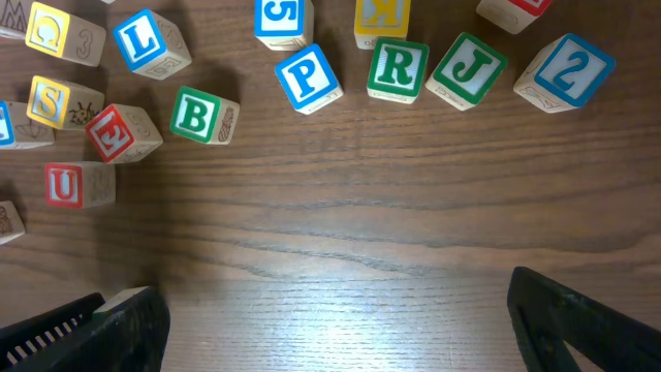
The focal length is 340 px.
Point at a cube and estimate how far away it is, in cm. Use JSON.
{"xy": [565, 73], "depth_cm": 17.5}
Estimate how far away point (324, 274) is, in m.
0.241
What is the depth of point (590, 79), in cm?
17.3
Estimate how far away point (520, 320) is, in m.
0.089
